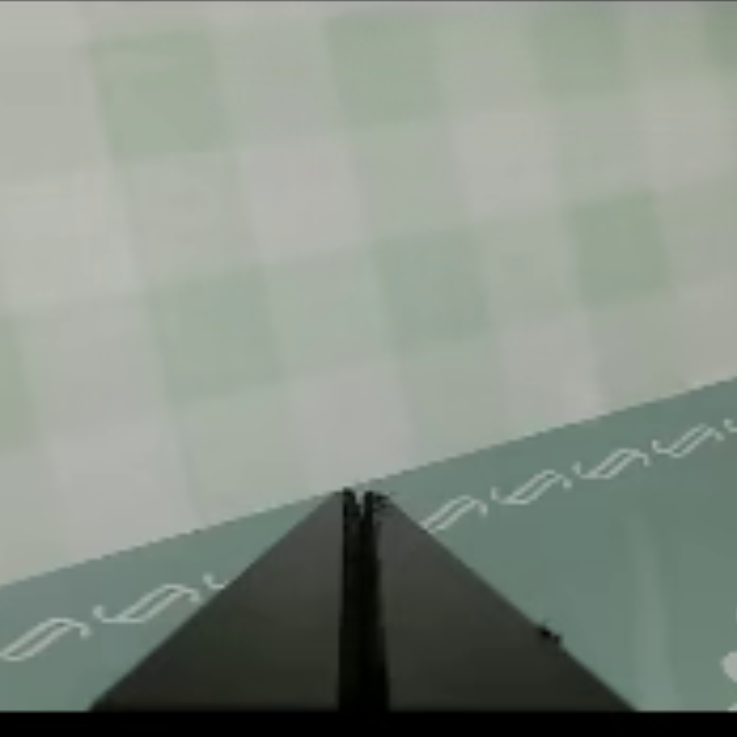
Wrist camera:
> camera to the point at (137, 112) distance pls
~32.2 cm
> Camera distance of the point at (565, 523)?
~37.3 cm
> In three-dimensional space, how far apart are the point at (476, 332) and the point at (391, 412)?
~4.3 cm
> So how far away from us is the point at (201, 501) in this picture?
~32.6 cm
> how far away is the point at (476, 332) from the camera in this shot
~36.2 cm
> How far from the camera would you say the point at (213, 569) is?
~32.6 cm
> Tell me how far into the scene the point at (311, 243) sits, measured from the camera.
~34.2 cm
> Can you tell how far the point at (391, 412) is from the camera?
~35.0 cm
